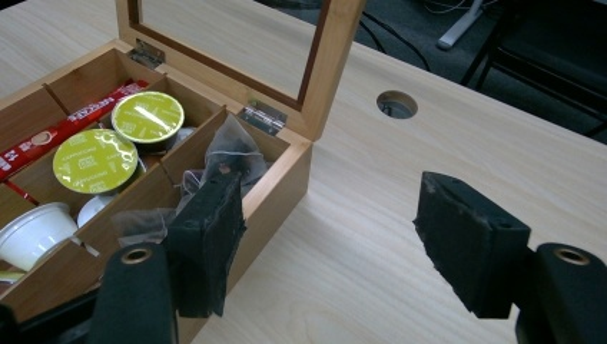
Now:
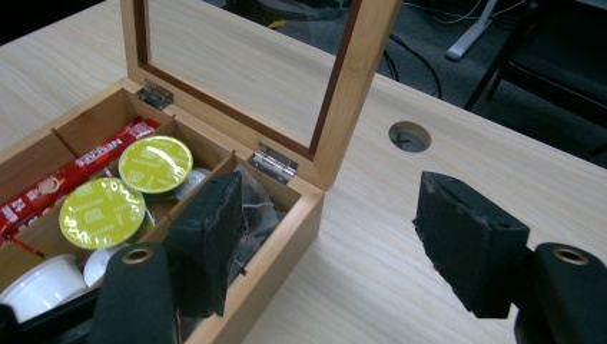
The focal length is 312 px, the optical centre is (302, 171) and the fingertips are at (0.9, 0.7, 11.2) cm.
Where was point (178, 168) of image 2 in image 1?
[170, 121]
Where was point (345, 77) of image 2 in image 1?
[331, 22]
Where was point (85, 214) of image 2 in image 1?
[78, 161]
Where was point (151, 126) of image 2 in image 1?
[142, 87]
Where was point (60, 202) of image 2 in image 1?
[53, 152]
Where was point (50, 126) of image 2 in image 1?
[42, 82]
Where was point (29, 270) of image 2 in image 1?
[23, 214]
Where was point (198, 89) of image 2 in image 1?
[189, 47]
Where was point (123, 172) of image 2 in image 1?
[116, 123]
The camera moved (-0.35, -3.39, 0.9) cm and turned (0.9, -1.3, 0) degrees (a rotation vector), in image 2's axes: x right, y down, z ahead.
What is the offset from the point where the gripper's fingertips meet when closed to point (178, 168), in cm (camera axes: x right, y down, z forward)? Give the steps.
In image 1: (170, 121)
Lens distortion: small
Without the rotation = (170, 121) rotated by (-0.9, 1.3, 0) degrees = (179, 126)
Disparity in y = 126 - 168 = -42 px
Pixels from centre = 126 - 171 = -45 px
Depth = (focal length · move down - pixels from centre · move ahead) / disparity = (312 · (-3.39) - (-45) · 0.9) / (-42) = (-1057.68 - (-40.5)) / (-42) = -1017.18 / (-42) = 24.2 cm
Right of the camera = (x - centre x) · depth / focal length = (178 - 302) · 24.2 / 312 = -9.6 cm
Down from the camera = (y - centre y) · depth / focal length = (168 - 171) · 24.2 / 312 = -0.2 cm
From the fingertips = (right, down, depth) - fingertips = (-9.6, -0.2, 24.2) - (0.9, 0.7, 11.2) = (-10.5, -0.9, 13.0) cm
Would closing now pinch that exact spot? no
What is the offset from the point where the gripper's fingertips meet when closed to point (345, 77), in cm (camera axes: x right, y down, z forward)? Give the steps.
In image 1: (331, 22)
Lens distortion: small
Without the rotation = (331, 22) rotated by (-0.9, 1.3, 0) degrees = (338, 28)
Disparity in y = 28 - 77 = -49 px
Pixels from centre = 28 - 171 = -143 px
Depth = (focal length · move down - pixels from centre · move ahead) / disparity = (312 · (-3.39) - (-143) · 0.9) / (-49) = (-1057.68 - (-128.7)) / (-49) = -928.98 / (-49) = 19.0 cm
Right of the camera = (x - centre x) · depth / focal length = (345 - 302) · 19.0 / 312 = 2.6 cm
Down from the camera = (y - centre y) · depth / focal length = (77 - 171) · 19.0 / 312 = -5.7 cm
From the fingertips = (right, down, depth) - fingertips = (2.6, -5.7, 19.0) - (0.9, 0.7, 11.2) = (1.7, -6.4, 7.8) cm
Would closing now pinch that exact spot? no
